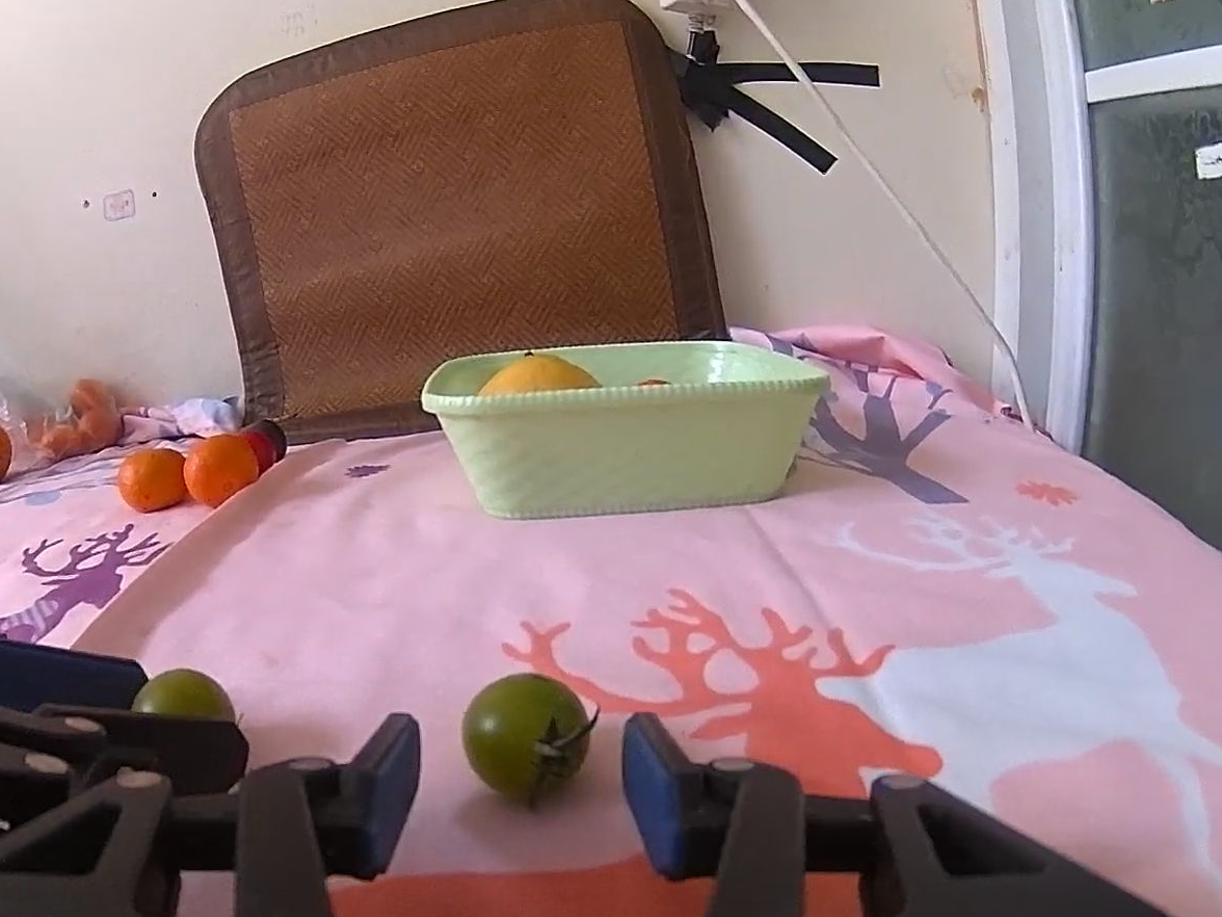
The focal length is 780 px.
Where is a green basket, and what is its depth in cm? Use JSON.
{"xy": [717, 436], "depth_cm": 29.4}
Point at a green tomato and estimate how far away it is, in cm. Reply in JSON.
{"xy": [526, 732], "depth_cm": 15.5}
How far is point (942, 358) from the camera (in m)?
0.532
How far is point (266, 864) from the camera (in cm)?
7.0
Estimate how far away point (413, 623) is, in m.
0.240
